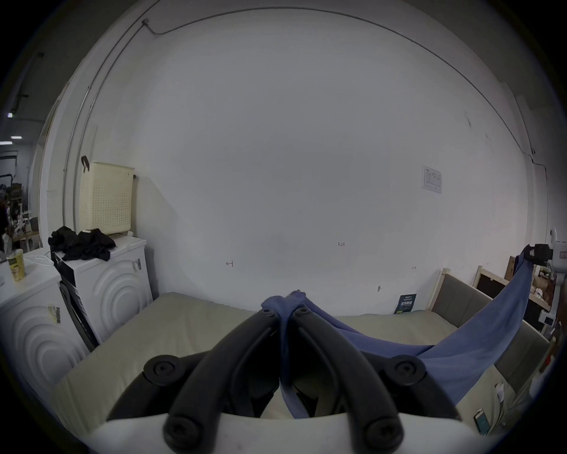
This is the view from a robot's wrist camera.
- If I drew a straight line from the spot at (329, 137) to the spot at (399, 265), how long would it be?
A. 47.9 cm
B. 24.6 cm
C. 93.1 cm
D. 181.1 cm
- C.
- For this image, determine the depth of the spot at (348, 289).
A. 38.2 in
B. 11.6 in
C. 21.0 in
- A.
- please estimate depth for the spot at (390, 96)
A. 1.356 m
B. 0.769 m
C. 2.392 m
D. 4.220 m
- B.
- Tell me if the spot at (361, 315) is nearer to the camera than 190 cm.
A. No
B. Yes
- B.
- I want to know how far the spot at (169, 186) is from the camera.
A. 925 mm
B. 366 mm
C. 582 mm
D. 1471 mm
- A.
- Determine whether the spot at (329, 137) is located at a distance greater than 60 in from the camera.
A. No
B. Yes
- A.
